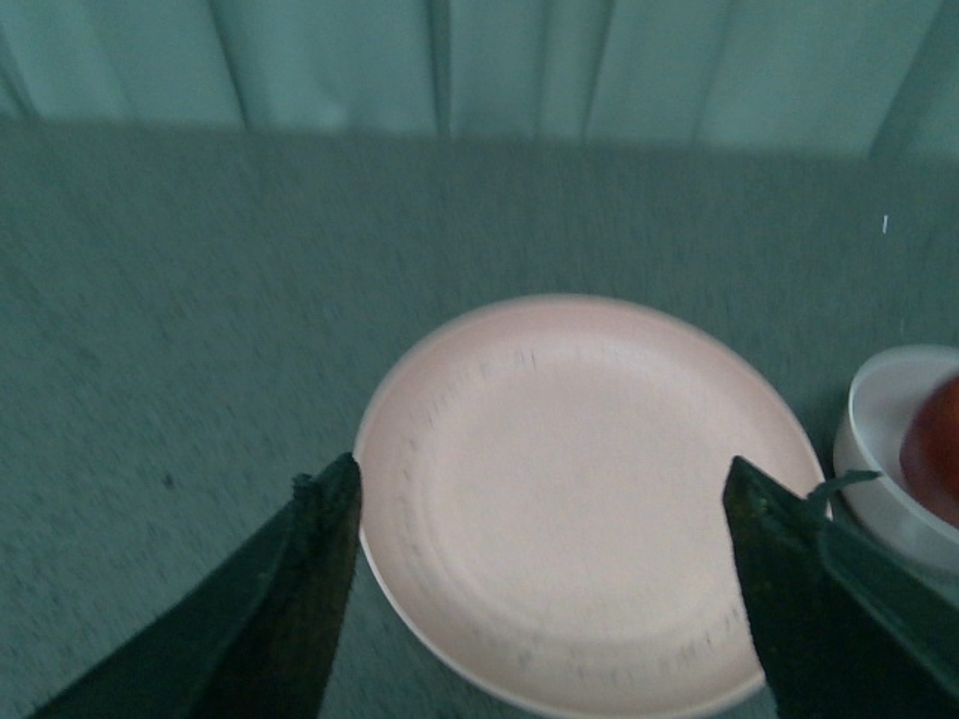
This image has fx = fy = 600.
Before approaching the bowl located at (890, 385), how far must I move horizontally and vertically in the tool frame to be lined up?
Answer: Right by 218 mm; down by 106 mm.
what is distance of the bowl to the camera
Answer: 328 mm.
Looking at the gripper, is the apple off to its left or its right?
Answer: Right.
